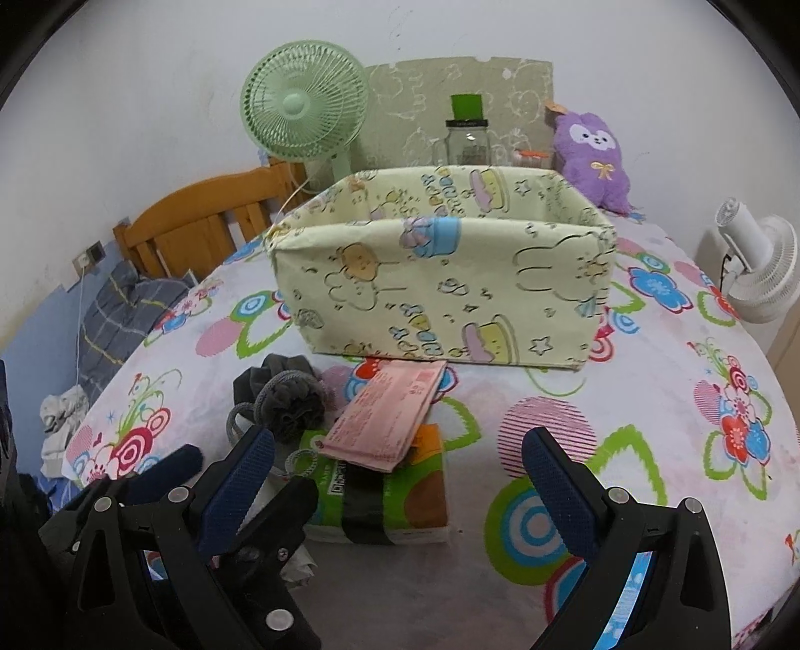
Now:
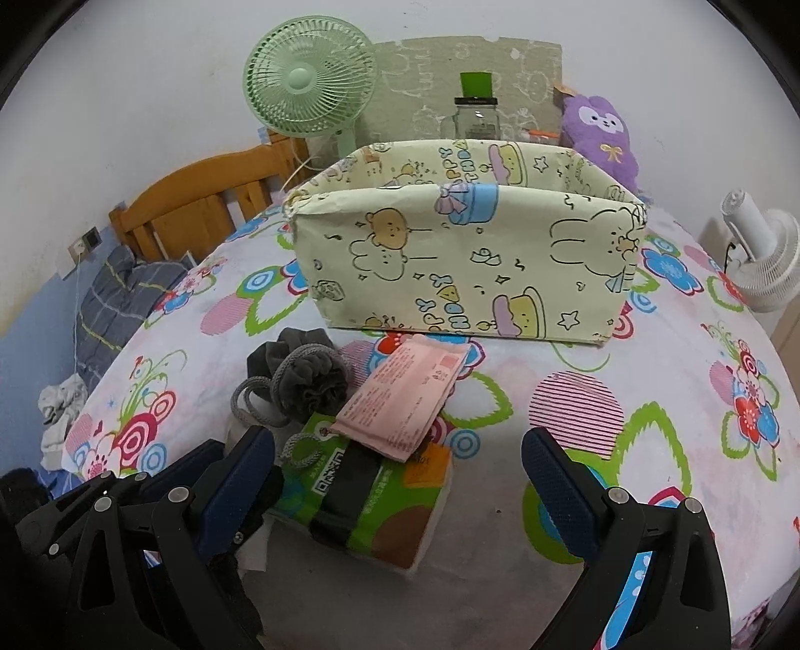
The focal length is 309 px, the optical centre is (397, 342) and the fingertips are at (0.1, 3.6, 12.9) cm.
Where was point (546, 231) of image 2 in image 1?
[510, 260]
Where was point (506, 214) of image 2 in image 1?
[469, 245]
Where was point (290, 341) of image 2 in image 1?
[273, 366]
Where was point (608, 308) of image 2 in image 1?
[581, 332]
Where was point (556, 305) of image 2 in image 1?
[526, 331]
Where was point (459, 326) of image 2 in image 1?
[432, 353]
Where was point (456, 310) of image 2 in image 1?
[428, 337]
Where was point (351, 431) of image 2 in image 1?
[336, 452]
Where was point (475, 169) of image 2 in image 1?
[458, 195]
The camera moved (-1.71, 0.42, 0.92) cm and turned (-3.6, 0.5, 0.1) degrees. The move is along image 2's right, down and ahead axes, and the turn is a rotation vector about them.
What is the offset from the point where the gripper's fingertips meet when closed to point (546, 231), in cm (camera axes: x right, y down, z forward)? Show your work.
Match in image 1: (510, 260)
Lens distortion: too large to triangulate
Depth by eye ≈ 12.7 cm
Right of the camera ≈ 7.0 cm
Down from the camera ≈ -5.2 cm
From the fingertips = (right, down, depth) − fingertips = (7.0, -5.2, 12.7) − (0.1, 3.6, 12.9) = (6.9, -8.8, -0.2) cm
Between the fingers? no
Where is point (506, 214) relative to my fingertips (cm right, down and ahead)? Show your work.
Match in image 1: (469, 245)
Lens distortion: too large to triangulate
Depth by eye ≈ 12.5 cm
Right of the camera ≈ 4.9 cm
Down from the camera ≈ -5.8 cm
From the fingertips = (right, down, depth) − fingertips = (4.9, -5.8, 12.5) − (0.1, 3.6, 12.9) = (4.8, -9.4, -0.4) cm
Between the fingers? no
